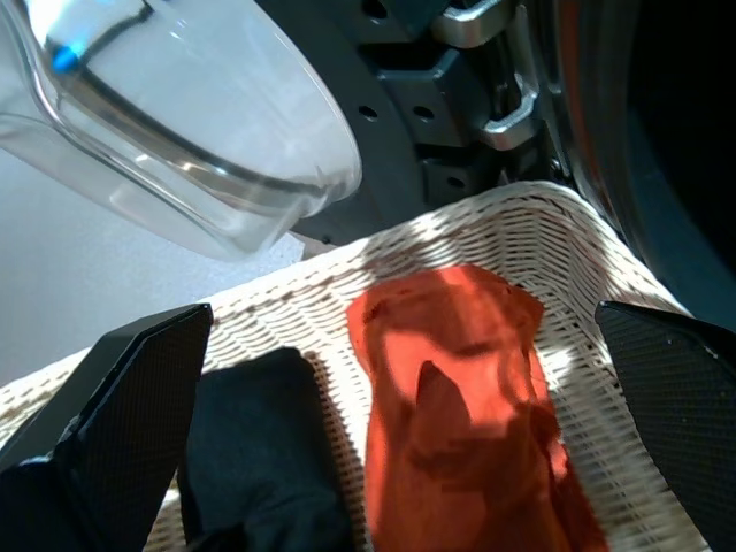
The camera sees the spot at pixel [431, 520] at a depth of 21.0 cm.
The camera sees the spot at pixel [689, 403] at a depth of 7.5 cm.
The camera sees the red cloth at [460, 427] at a depth of 22.2 cm.
The camera sees the spot at pixel [383, 238] at a depth of 24.5 cm.
The camera sees the spot at pixel [436, 418] at a depth of 22.6 cm.
The camera sees the spot at pixel [413, 234] at a depth of 24.3 cm.
The estimated distance from the red cloth at [460, 427] to the spot at pixel [689, 403] is 15.6 cm.
